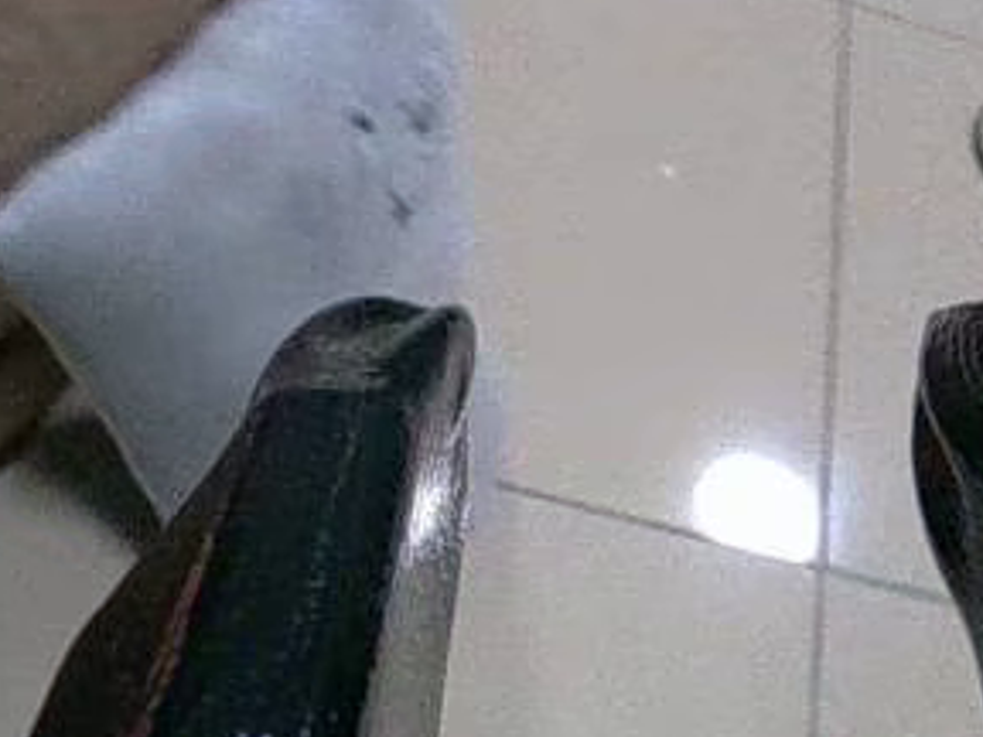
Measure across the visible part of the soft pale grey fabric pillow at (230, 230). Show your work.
Real span ≈ 21.5 cm
Endpoints: (61, 358), (454, 63)
Span in the image = √((454 − 61)² + (358 − 63)²) = 491 px
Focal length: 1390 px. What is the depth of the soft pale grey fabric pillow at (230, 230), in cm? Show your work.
Distance from the camera = focal length × real span ÷ span in the image = 1390 × 21.5 ÷ 491 = 60.9 cm
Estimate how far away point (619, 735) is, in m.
0.807
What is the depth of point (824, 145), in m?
1.081
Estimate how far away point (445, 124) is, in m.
0.644
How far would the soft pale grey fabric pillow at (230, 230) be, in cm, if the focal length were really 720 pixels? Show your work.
Distance from the camera = focal length × real span ÷ span in the image = 720 × 21.5 ÷ 491 = 31.5 cm
